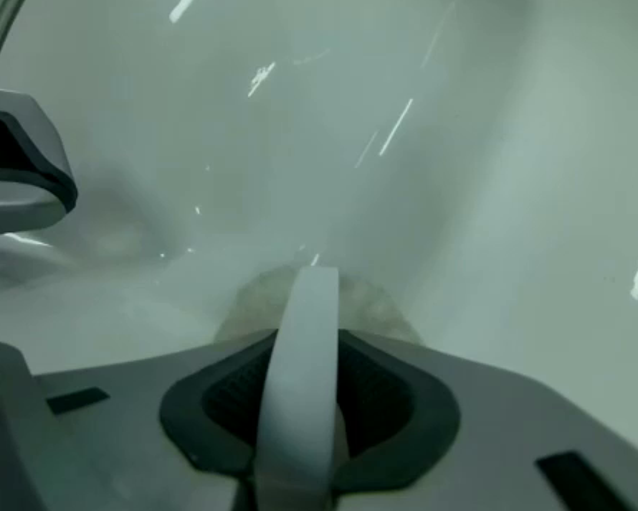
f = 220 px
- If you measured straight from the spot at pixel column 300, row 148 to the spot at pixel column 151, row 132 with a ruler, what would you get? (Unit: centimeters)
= 11.2
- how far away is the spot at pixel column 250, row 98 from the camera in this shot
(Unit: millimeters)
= 126
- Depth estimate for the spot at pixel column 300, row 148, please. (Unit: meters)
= 0.143
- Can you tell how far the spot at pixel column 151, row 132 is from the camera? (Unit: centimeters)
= 11.8
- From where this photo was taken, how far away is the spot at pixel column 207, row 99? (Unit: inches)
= 4.8
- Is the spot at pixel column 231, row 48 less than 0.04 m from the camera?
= No.
